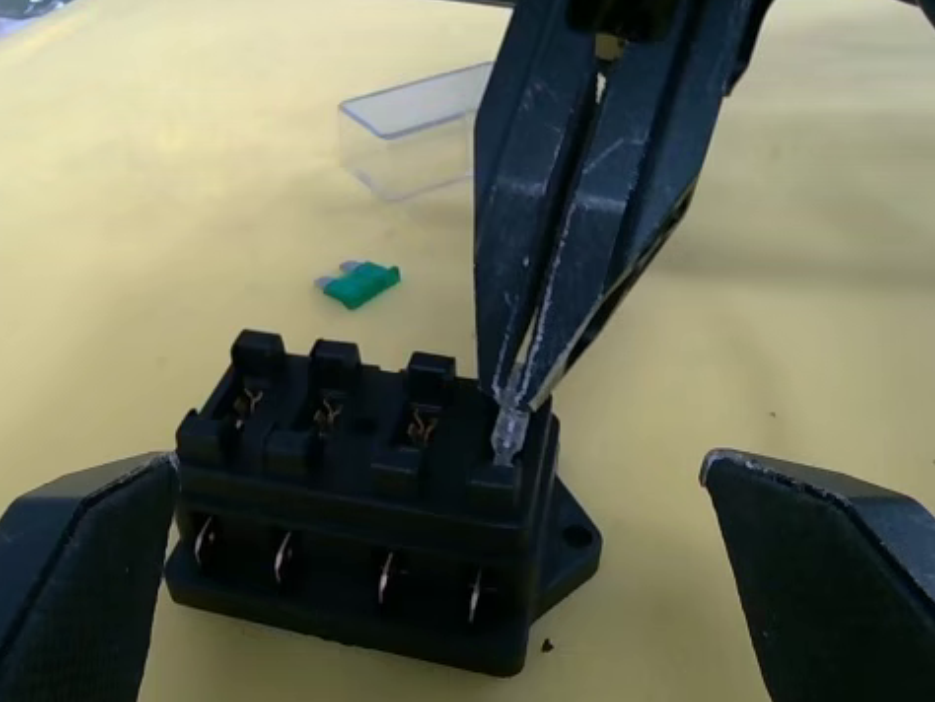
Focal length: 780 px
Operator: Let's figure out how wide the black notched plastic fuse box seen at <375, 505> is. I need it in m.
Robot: 0.051 m
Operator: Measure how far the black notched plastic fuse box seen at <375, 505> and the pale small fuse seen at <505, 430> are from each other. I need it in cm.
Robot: 2.3 cm
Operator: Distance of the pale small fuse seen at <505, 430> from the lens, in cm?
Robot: 11.9 cm
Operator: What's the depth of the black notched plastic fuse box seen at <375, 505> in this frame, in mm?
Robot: 121 mm
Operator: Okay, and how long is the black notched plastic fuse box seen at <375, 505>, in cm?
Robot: 7.6 cm
